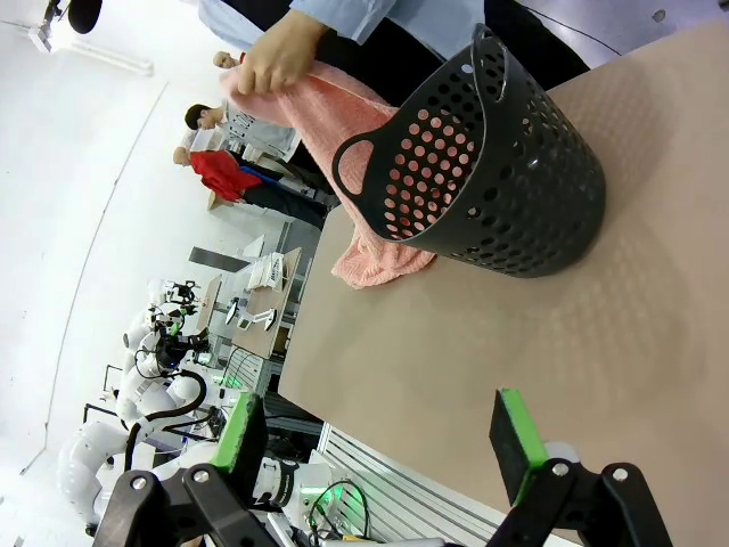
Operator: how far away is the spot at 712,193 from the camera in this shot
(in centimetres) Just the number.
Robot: 29.2
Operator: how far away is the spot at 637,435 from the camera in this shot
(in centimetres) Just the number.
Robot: 30.0
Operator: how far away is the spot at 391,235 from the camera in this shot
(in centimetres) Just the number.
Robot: 43.6
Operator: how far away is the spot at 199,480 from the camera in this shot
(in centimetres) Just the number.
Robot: 9.5
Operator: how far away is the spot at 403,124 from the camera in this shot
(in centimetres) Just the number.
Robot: 51.1
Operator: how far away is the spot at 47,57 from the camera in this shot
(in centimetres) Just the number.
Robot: 269.5
